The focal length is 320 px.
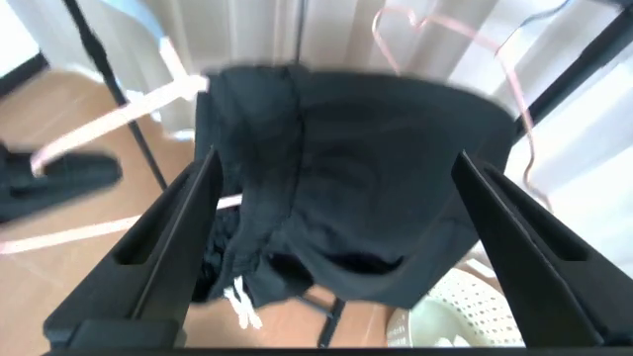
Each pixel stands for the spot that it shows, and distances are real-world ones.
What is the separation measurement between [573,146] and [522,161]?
120 millimetres

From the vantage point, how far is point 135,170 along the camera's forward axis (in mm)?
1426

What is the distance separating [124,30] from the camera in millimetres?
1110

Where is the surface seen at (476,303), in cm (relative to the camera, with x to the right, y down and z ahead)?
(56.6, 43.9, 110.5)

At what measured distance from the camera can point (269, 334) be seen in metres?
1.150

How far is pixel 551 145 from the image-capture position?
0.810 metres

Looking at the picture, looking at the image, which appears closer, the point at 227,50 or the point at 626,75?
the point at 626,75

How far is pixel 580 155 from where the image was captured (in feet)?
2.613

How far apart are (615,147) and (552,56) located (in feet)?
0.984

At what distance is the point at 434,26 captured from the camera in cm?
71.9

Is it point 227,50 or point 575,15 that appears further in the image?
point 227,50

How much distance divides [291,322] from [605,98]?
1131 millimetres

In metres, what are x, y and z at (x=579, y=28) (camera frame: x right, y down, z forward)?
(0.498, -0.286, 0.588)

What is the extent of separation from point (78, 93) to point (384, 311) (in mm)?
1829

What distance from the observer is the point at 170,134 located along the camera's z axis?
1543 millimetres

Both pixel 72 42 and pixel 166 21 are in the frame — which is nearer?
pixel 166 21

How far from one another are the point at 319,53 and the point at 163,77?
2.356ft

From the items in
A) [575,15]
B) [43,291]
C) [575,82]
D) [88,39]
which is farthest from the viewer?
[43,291]

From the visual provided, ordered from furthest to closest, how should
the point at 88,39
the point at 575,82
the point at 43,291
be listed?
the point at 43,291, the point at 88,39, the point at 575,82

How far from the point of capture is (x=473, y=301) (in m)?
1.111

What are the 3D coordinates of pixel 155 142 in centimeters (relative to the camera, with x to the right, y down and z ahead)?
(-76.7, -17.2, 150.1)

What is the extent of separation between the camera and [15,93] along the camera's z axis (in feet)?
5.082

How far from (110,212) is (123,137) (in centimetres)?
39.8
